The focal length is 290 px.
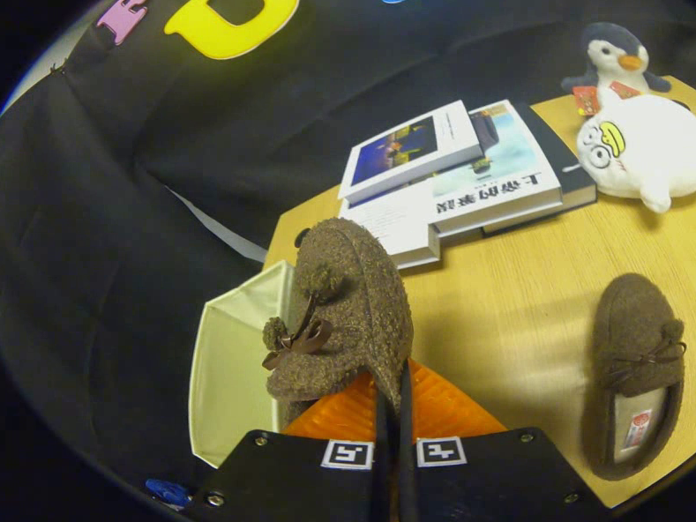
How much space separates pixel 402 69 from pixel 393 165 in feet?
0.998

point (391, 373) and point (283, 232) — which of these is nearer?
point (391, 373)

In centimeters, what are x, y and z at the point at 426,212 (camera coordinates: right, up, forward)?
(9.6, 6.9, 34.5)

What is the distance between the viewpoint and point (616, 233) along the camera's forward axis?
0.721ft

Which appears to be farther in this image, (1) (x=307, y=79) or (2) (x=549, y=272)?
(1) (x=307, y=79)

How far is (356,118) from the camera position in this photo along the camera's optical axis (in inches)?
23.37

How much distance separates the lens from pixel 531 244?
294mm

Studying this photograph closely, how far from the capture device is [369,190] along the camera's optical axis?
1.392 feet

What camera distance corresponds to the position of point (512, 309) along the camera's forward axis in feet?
0.889

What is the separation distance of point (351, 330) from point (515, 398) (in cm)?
21.9

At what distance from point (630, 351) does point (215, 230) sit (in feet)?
3.713

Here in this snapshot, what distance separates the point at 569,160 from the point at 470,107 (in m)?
0.343

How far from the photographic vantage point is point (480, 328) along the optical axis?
0.940 ft

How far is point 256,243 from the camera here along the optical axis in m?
1.077

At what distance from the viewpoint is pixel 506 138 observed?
1.043ft

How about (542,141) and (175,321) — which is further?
(175,321)

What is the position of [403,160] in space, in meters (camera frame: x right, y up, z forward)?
(0.077, 0.167, 0.392)

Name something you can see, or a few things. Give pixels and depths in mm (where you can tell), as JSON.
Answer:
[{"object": "box", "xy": [228, 363], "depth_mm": 354}, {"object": "held shoe", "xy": [341, 309], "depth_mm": 135}, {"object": "white plush", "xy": [647, 152]}, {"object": "smaller penguin plush", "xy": [617, 55]}]
